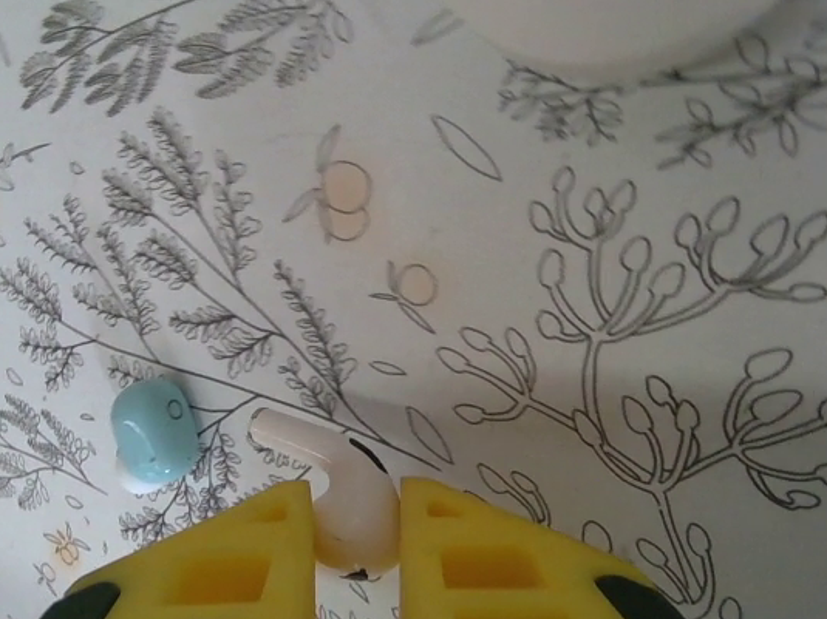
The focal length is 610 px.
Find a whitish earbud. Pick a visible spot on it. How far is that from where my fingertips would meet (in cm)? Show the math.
Where the fingertips would meet: pixel (355, 513), depth ≈ 9.3 cm
Whitish earbud: pixel (359, 507), depth ≈ 8.7 cm
Ahead = object depth − fingertip depth = 8.7 − 9.3 = -0.6 cm
Right of the fingertips ≈ 0.1 cm
Down from the fingertips ≈ -0.3 cm
Straight-line distance = √(ahead² + right² + down²) = √((-0.6)² + 0.1² + (-0.3)²) = 0.7 cm
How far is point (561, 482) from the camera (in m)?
0.092
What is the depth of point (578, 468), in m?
0.090
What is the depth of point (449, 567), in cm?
6.9
